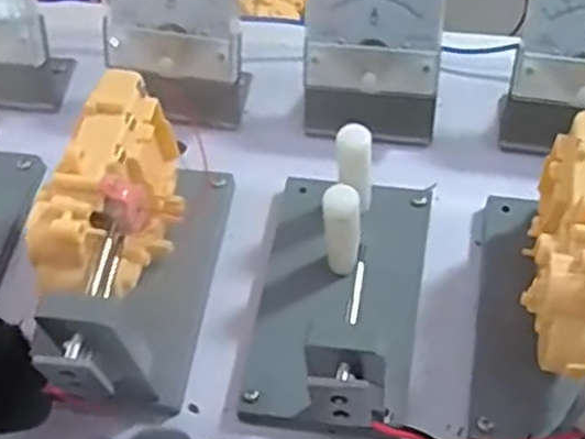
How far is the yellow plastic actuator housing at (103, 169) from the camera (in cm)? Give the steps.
Edge pixels: (146, 89), (41, 294)
Physical span ≈ 9.3 cm
Span in the image = √((146 - 41)² + (294 - 89)²) = 230 px
Focal length ≈ 810 px
Distance = focal length · physical span / span in the image = 810 · 9.3 / 230 = 32.8 cm
